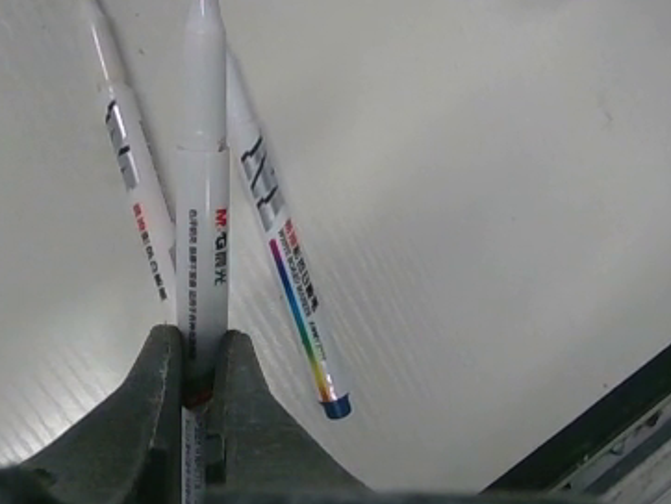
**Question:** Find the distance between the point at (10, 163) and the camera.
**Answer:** approximately 19.2 cm

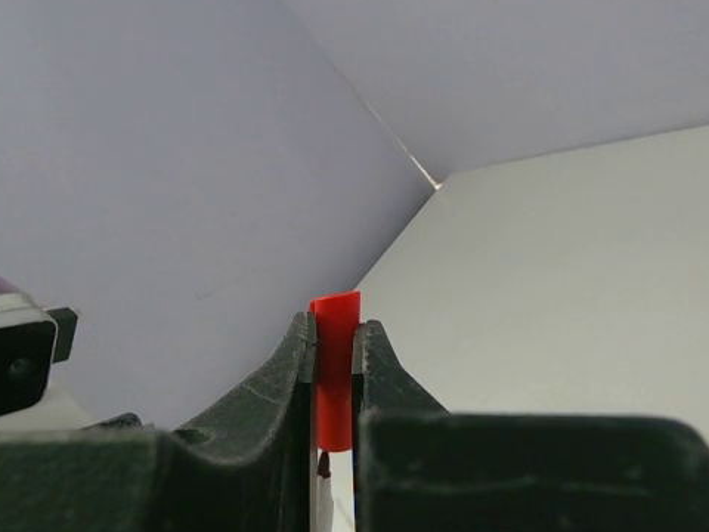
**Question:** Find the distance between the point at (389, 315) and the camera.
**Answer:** approximately 71.0 cm

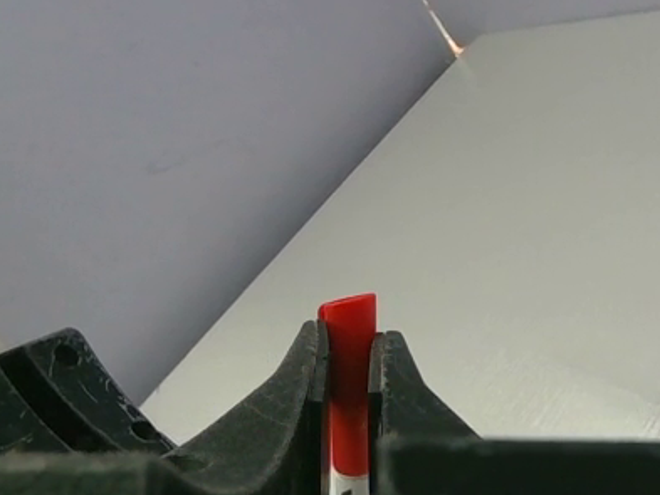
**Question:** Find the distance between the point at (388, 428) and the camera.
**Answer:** approximately 8.6 cm

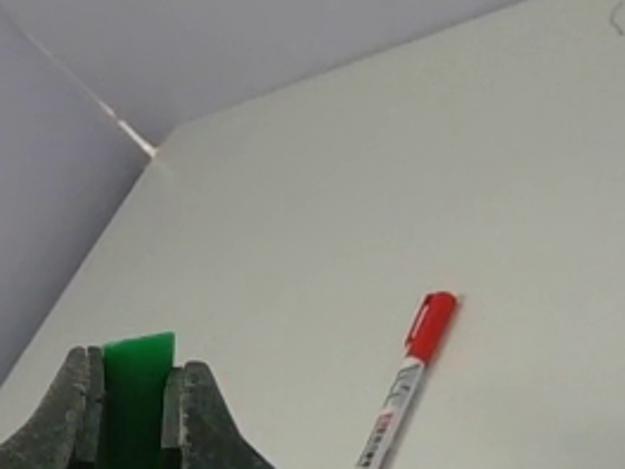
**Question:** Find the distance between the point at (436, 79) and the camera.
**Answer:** approximately 65.1 cm

